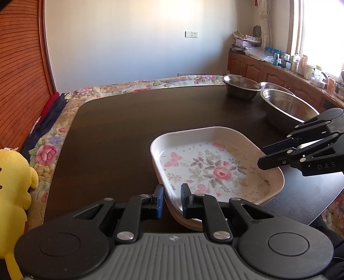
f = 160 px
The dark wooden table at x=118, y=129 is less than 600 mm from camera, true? yes
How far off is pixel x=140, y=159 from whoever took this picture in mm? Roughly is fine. 237
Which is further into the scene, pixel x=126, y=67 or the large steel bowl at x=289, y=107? pixel x=126, y=67
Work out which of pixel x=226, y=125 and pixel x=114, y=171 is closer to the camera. pixel x=114, y=171
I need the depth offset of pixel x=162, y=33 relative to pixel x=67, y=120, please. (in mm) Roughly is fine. 910
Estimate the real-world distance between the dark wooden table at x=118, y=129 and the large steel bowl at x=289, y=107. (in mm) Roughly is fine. 419
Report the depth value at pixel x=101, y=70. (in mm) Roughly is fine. 1755
